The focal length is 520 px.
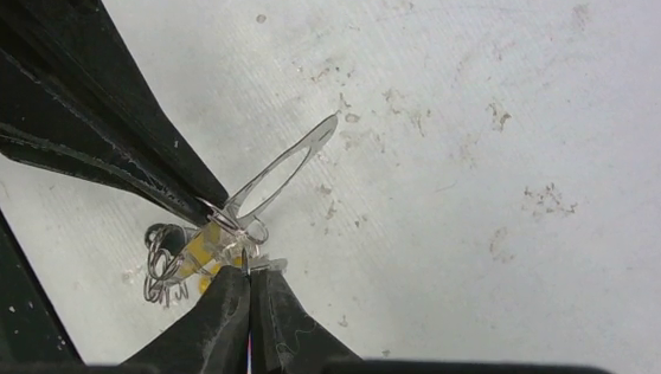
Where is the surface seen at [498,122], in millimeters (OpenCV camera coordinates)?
(119, -46, 393)

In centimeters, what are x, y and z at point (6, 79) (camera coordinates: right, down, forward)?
(-7.6, -2.6, 11.3)

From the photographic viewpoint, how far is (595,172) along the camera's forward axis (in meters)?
0.396

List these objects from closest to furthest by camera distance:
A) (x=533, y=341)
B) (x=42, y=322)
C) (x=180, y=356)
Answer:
(x=180, y=356), (x=42, y=322), (x=533, y=341)

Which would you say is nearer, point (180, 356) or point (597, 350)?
point (180, 356)

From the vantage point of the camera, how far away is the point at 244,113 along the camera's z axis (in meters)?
0.376

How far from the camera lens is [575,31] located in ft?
1.327

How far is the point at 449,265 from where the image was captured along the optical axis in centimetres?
37.9

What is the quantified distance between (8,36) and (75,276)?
28.1 cm

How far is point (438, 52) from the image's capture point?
394 mm

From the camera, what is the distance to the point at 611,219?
393mm

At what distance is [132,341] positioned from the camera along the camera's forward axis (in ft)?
1.161

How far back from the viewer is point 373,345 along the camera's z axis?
36.9 centimetres

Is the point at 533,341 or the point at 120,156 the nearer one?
the point at 120,156

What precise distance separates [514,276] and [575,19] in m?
0.192

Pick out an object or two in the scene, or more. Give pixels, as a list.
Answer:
- thin silvery wire hoop [278,175]

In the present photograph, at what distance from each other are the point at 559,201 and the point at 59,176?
0.364 metres
